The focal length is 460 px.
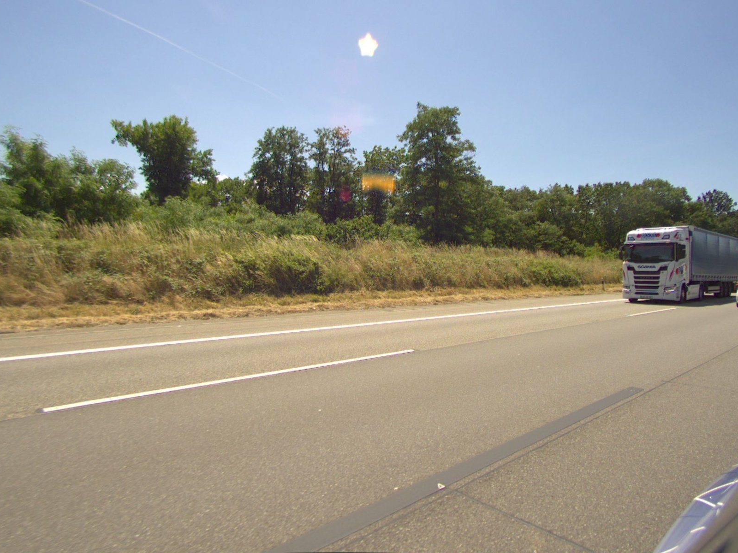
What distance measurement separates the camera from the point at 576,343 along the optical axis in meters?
9.66

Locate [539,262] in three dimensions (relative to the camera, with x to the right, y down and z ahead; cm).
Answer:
(1255, -101, 3459)

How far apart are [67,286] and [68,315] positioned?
1.47 m

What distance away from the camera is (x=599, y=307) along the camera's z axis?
19.5 m

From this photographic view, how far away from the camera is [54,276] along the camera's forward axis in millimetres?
13226

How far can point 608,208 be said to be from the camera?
71.2 m

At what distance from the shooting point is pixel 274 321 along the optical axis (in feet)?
43.6

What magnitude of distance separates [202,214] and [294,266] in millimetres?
27773

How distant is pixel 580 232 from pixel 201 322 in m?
69.0

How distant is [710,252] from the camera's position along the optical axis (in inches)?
1066

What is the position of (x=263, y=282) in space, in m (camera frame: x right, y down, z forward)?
(-4.08, 0.22, 17.41)

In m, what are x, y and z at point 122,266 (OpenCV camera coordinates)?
(-8.30, -0.34, 14.96)

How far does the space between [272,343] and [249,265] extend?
8743 mm

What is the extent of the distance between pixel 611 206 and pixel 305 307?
68.2 m

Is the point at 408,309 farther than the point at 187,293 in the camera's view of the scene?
Yes

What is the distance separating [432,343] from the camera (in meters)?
9.49

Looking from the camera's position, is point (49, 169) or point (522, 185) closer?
point (49, 169)

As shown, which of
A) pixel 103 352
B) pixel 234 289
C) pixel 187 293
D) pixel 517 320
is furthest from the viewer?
pixel 234 289

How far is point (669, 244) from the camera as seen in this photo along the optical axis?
23908 mm

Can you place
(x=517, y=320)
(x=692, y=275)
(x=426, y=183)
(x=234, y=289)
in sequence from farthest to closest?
1. (x=426, y=183)
2. (x=692, y=275)
3. (x=234, y=289)
4. (x=517, y=320)

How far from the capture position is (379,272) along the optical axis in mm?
22210

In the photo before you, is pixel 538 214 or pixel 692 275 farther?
pixel 538 214

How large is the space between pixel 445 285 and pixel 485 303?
11.7 ft
